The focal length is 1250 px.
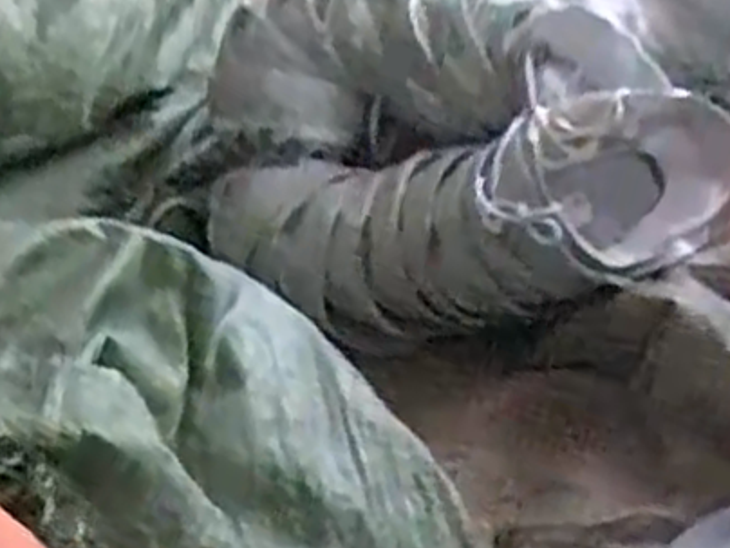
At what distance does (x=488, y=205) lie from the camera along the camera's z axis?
1.066 m

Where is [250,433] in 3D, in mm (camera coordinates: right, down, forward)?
(-80, 112, 884)

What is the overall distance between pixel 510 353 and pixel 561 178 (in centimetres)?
16.3

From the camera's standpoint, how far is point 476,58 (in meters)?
1.111

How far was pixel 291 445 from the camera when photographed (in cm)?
91.6

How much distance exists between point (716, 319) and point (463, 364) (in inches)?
8.87

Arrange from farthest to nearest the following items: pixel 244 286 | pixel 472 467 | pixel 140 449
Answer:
pixel 472 467 > pixel 244 286 > pixel 140 449

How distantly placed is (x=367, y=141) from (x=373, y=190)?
0.046m

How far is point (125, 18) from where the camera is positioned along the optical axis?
50.78 inches

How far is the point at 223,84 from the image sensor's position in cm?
115.9

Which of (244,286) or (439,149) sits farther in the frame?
(439,149)

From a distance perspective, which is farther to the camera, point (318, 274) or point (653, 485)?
point (318, 274)

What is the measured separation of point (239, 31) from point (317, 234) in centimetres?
19.8

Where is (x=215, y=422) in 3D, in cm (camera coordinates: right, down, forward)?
(-10.5, 10.5, 89.2)

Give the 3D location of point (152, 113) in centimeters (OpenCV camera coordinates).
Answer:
(-21.6, -16.3, 129.5)

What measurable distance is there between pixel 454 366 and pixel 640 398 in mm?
170

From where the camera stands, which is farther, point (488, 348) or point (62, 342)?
point (488, 348)

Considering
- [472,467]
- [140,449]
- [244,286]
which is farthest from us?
[472,467]

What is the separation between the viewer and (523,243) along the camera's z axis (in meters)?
1.066

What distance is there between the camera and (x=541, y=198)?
1060 millimetres

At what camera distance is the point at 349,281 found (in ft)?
3.768

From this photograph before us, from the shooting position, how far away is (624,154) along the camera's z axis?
110.1cm

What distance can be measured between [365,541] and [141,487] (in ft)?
0.598
